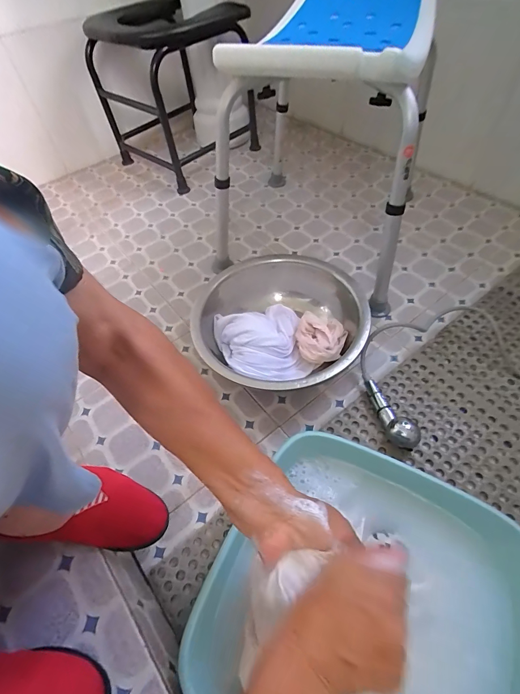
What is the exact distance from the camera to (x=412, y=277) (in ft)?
2.617

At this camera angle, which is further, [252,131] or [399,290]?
[252,131]

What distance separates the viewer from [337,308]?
734 millimetres

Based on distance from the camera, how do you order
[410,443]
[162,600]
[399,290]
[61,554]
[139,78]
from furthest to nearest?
[139,78]
[399,290]
[410,443]
[162,600]
[61,554]

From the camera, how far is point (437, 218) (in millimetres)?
918

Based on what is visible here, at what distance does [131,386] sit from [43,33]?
3.849 ft

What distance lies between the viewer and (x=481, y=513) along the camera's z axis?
1.299 ft

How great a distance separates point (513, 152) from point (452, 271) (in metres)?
0.522

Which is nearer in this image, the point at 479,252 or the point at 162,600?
the point at 162,600

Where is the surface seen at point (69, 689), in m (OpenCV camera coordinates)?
(-0.178, 0.321, 0.323)

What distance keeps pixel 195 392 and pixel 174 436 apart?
4.6cm

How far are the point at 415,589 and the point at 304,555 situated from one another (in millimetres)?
189

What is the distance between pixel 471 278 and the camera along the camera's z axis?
775 millimetres

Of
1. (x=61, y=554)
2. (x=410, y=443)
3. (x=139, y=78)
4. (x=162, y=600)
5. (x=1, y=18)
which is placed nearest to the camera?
(x=61, y=554)

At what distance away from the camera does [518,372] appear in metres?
0.619

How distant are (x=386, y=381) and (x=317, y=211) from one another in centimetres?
58.2

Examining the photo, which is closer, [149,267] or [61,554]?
[61,554]

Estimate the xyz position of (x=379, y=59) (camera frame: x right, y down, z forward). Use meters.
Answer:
(0.147, -0.352, 0.423)

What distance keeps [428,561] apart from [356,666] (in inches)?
8.15

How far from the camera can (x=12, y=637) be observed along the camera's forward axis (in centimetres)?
37.4

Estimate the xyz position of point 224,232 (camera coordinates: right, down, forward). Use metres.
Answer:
(-0.086, -0.273, 0.823)

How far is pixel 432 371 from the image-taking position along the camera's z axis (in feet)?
2.091

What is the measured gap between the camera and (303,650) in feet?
0.811
